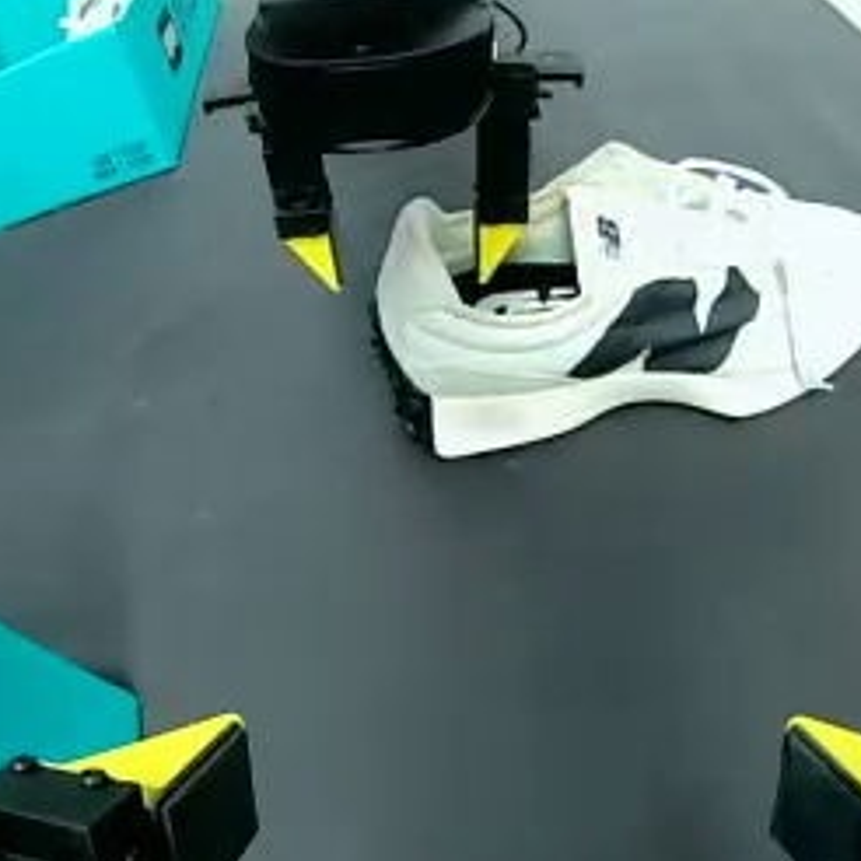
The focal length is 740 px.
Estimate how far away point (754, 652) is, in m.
0.313
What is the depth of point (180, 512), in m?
0.359
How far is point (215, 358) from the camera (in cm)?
41.0
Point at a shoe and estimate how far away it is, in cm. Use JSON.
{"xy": [659, 285], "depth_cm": 32.0}
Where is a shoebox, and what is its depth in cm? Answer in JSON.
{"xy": [8, 120], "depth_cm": 42.1}
